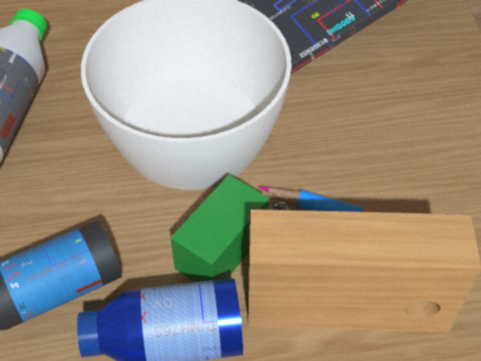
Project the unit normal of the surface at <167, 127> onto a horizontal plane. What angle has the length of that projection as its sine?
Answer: About 0°
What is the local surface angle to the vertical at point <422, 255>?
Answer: About 90°
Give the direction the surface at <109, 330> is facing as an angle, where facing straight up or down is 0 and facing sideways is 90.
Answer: About 39°
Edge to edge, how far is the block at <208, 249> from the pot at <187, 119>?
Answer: About 1.1 cm
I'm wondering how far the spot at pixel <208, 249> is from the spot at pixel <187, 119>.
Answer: About 16.1 cm
